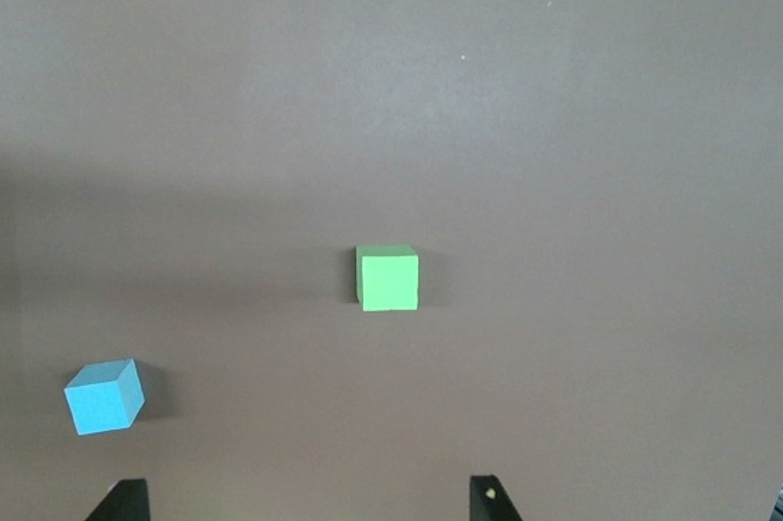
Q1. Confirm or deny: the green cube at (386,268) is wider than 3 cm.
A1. Yep.

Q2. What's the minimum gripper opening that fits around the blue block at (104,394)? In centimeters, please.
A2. Probably around 7.8 cm.

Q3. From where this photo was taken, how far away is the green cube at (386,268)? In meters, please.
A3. Estimated at 0.568 m.

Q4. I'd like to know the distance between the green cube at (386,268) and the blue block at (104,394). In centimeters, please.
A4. roughly 33.5 cm

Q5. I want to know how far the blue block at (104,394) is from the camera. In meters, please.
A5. Around 0.590 m.

